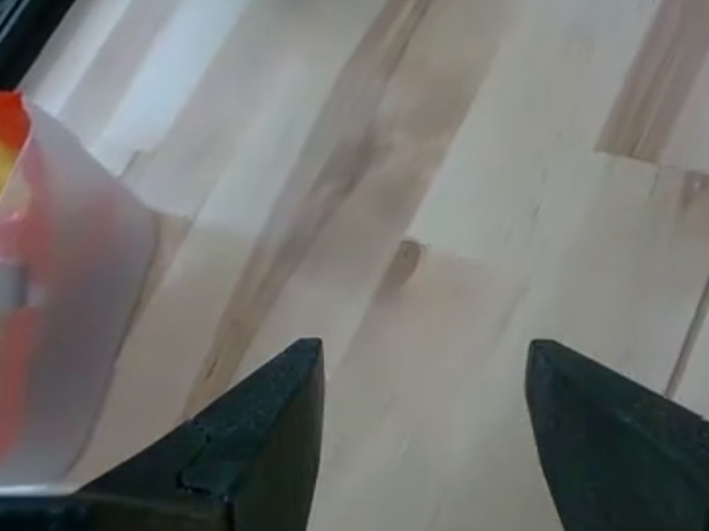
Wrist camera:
depth to pixel (508,433) ... 16 centimeters
pixel (153,93) or pixel (311,433) farther away ... Pixel (153,93)
dist pixel (153,93) to pixel (488,431) ... 22 centimeters
pixel (133,91) distance to camera ... 30 centimeters
3D distance between pixel (224,376) and pixel (139,476) ... 15 centimeters
estimated depth of pixel (224,376) ... 21 centimeters
line length pixel (311,433) to pixel (133,91) ... 25 centimeters
measured depth of pixel (488,431) ... 16 centimeters
